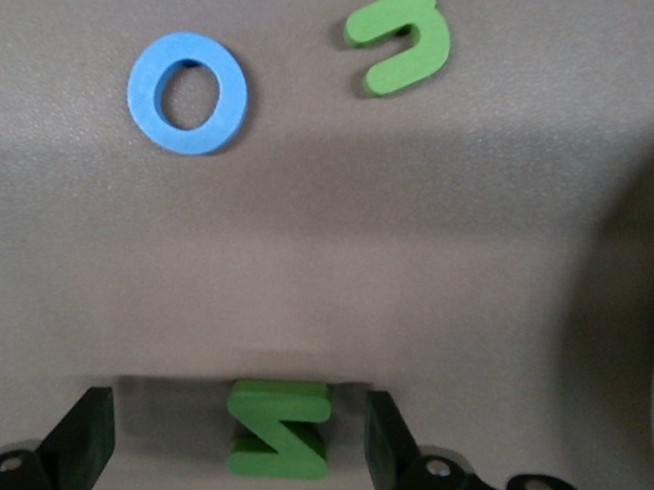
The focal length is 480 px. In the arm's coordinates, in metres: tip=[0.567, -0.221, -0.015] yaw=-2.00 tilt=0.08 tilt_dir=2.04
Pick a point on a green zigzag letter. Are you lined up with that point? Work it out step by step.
Green zigzag letter: at (278, 411)
Where the gripper would land: (239, 417)
Error right in the picture ≈ 0.014 m
Error up in the picture ≈ 0.012 m
Picture right, in the arm's axes = (cos(yaw), sin(yaw)) = (cos(-2.00), sin(-2.00)) = (-0.416, -0.909)
Picture up, in the arm's axes = (-sin(yaw), cos(yaw)) = (0.909, -0.416)
Move = error right · picture right + error up · picture up = 0.014 · (-0.416, -0.909) + 0.012 · (0.909, -0.416) = (0.005, -0.018) m
Goal = tip + move = (0.567, -0.221) + (0.005, -0.018) = (0.572, -0.239) m
Distance to move = √(0.005² + (-0.018)²) = 0.019 m
Lined up (within 0.02 m)? 0.019 < 0.02, so yes
